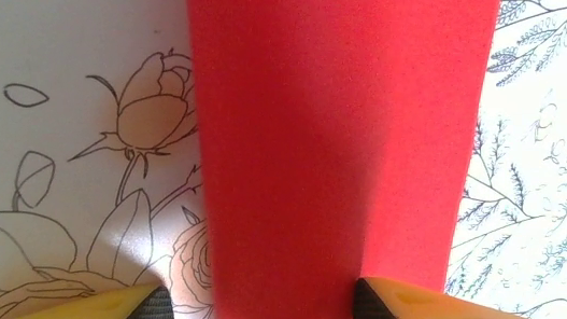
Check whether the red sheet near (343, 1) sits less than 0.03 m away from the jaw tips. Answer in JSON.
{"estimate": false}
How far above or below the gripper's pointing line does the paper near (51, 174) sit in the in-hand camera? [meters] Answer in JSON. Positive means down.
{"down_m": -0.036}
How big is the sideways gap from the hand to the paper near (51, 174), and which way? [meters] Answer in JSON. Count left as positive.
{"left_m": 0.036}
